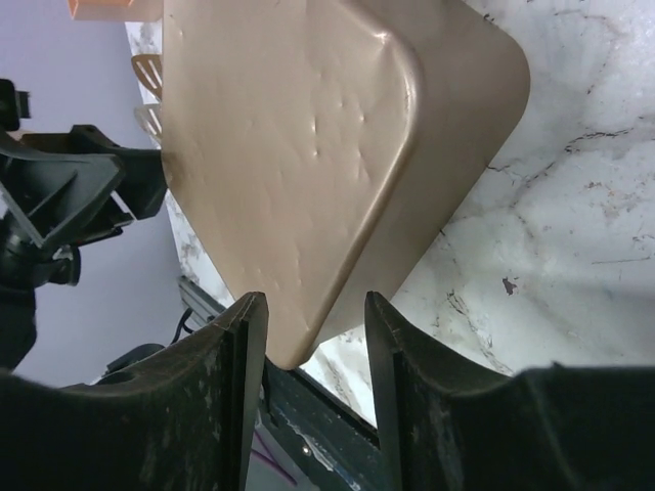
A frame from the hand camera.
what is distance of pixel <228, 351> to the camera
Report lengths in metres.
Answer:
0.092 metres
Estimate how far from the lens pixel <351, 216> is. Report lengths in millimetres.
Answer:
139 millimetres
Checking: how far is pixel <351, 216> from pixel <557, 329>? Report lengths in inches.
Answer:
3.7 inches
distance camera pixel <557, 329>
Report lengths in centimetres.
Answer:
15.6 centimetres
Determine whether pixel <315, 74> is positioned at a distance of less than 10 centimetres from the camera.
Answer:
no
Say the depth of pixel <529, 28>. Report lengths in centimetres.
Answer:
13.6 centimetres
